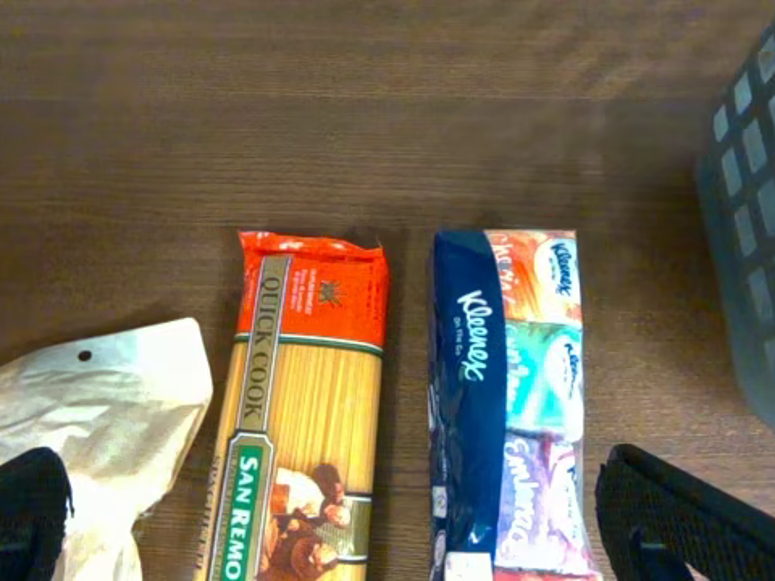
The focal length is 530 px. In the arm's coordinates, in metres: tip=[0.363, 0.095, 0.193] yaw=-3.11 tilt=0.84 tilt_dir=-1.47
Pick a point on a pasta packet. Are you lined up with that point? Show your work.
Pasta packet: at (294, 451)
Where the gripper would land if it went straight down: (374, 494)
Error right in the picture ~ -0.039 m
Error up in the picture ~ 0.020 m
Picture right, in the arm's axes = (cos(yaw), sin(yaw)) = (cos(-3.11), sin(-3.11)) = (-1.000, -0.032)
Picture up, in the arm's axes = (-sin(yaw), cos(yaw)) = (0.032, -1.000)
Move = error right * picture right + error up * picture up = -0.039 * (-1.000, -0.032) + 0.020 * (0.032, -1.000) = (0.040, -0.019) m
New position = tip + move = (0.363, 0.095) + (0.040, -0.019) = (0.403, 0.076) m
Distance to move = sqrt(0.040**2 + (-0.019)**2) = 0.044 m
Lined up (within 0.02 m)? 0.044 >= 0.02, so no
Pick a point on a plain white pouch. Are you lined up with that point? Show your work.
Plain white pouch: at (100, 397)
Where the gripper would land if it went straight down: (374, 494)
Error right in the picture ~ -0.151 m
Error up in the picture ~ 0.050 m
Picture right, in the arm's axes = (cos(yaw), sin(yaw)) = (cos(-3.11), sin(-3.11)) = (-1.000, -0.032)
Picture up, in the arm's axes = (-sin(yaw), cos(yaw)) = (0.032, -1.000)
Move = error right * picture right + error up * picture up = -0.151 * (-1.000, -0.032) + 0.050 * (0.032, -1.000) = (0.153, -0.045) m
New position = tip + move = (0.363, 0.095) + (0.153, -0.045) = (0.516, 0.050) m
Distance to move = sqrt(0.153**2 + (-0.045)**2) = 0.159 m
Lined up (within 0.02 m)? 0.159 >= 0.02, so no
